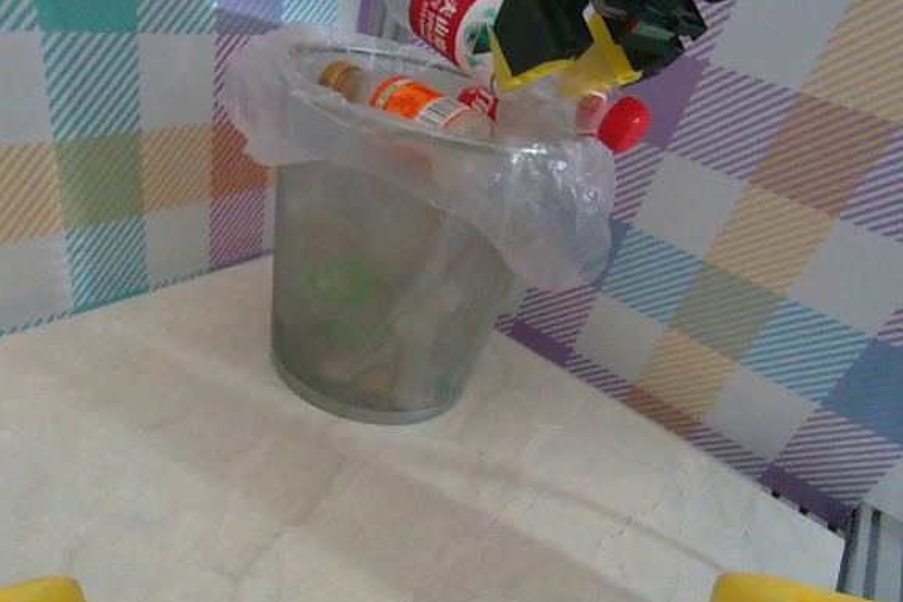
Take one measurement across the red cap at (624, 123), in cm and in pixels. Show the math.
Physical span ~ 2.8 cm
Edges: (608, 108), (640, 139)
Span in pixels = sqrt((640 - 608)**2 + (139 - 108)**2) = 45 px
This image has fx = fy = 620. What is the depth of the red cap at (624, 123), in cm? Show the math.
Depth = focal length * physical span / span in pixels = 620 * 2.8 / 45 = 38.6 cm
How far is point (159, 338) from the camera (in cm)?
62.1
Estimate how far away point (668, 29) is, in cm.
36.3
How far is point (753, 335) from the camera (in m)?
0.665
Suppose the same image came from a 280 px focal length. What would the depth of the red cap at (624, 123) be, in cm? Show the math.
Depth = focal length * physical span / span in pixels = 280 * 2.8 / 45 = 17.4 cm
